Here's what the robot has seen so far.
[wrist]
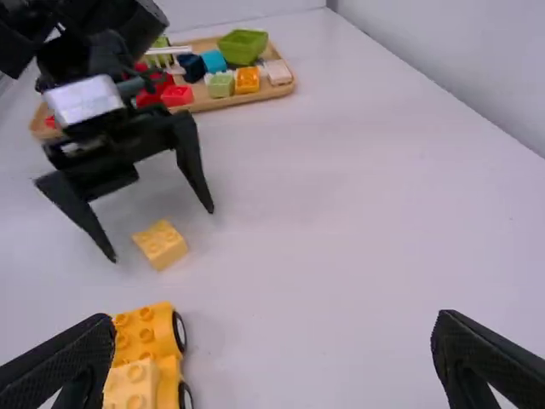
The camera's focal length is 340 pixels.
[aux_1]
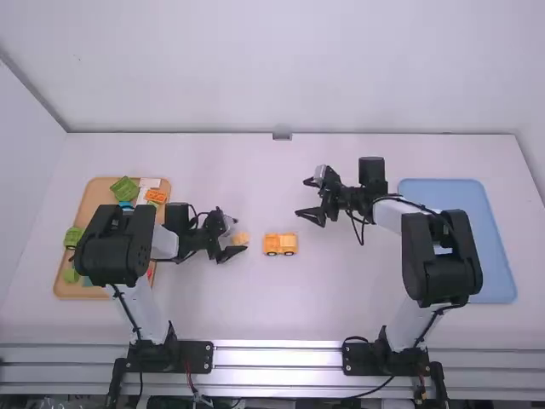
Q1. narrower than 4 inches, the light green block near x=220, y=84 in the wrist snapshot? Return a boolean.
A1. true

